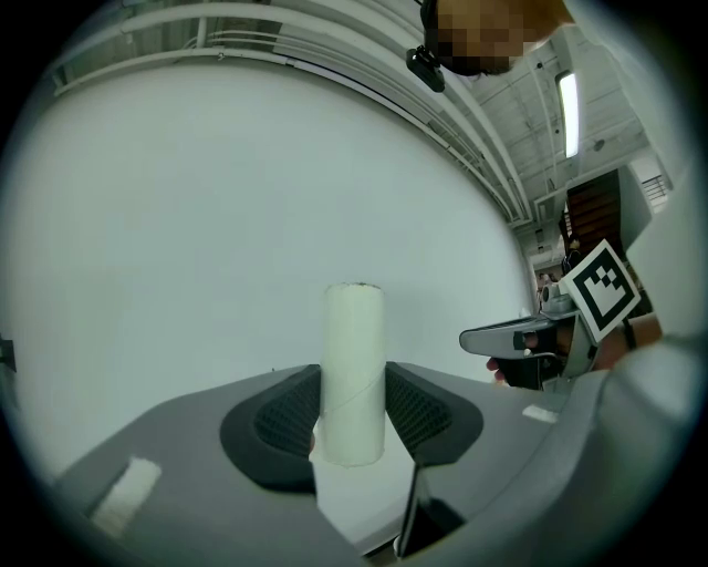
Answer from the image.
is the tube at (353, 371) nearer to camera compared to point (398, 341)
Yes.
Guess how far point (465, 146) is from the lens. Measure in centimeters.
It's 117.1 cm away.
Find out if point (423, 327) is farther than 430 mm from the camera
Yes.
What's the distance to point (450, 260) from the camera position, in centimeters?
Looks like 74.1 cm.
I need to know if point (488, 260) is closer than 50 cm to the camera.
No.
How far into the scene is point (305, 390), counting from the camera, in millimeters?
Roughly 89 mm from the viewpoint.
